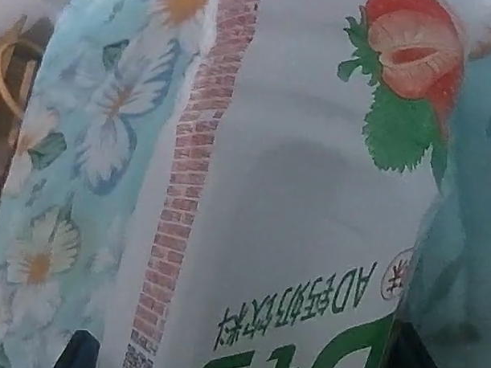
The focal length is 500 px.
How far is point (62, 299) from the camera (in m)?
0.196
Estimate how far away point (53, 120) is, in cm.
25.6
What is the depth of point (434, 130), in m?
0.090
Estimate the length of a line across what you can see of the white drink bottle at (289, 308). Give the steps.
Actual size ≈ 5.5 cm
Edges: (126, 245), (387, 346)
Size in pixels = √((387 − 126)² + (346 − 245)²) = 280 px
